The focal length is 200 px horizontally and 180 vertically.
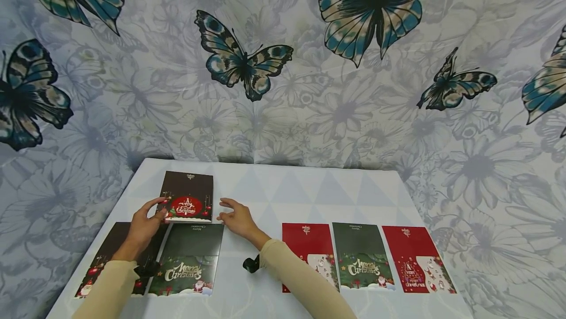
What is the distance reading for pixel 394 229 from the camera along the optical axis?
2.182 ft

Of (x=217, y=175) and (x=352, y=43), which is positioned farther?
(x=217, y=175)

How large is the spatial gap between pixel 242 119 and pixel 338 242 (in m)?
0.737

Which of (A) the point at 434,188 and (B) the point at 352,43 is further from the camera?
(A) the point at 434,188

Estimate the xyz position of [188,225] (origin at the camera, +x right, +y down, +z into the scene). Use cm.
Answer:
(-28.4, 21.7, 60.8)

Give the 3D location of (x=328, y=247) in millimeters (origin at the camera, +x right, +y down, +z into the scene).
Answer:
(134, 288, 610)

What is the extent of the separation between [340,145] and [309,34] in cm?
40.3

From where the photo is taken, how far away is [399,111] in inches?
24.19

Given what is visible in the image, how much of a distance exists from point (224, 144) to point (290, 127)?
26.9 cm

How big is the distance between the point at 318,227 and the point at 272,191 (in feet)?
0.663

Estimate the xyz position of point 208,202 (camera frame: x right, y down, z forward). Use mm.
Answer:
(-241, 153, 657)

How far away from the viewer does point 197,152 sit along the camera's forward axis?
73.2cm

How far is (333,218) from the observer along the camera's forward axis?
665mm

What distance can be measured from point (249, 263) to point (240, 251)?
104mm

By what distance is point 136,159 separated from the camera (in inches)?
29.36

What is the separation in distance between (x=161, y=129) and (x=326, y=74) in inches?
20.16

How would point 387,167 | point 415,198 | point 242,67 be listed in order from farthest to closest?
1. point 387,167
2. point 415,198
3. point 242,67

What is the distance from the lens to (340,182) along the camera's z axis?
0.777 m

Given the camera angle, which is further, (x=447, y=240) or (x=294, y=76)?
(x=447, y=240)

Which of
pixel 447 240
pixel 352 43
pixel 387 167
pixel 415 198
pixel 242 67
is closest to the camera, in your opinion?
pixel 352 43

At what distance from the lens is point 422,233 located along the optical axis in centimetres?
66.3

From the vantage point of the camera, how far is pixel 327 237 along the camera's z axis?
629 mm

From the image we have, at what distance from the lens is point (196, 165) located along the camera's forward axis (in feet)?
2.534
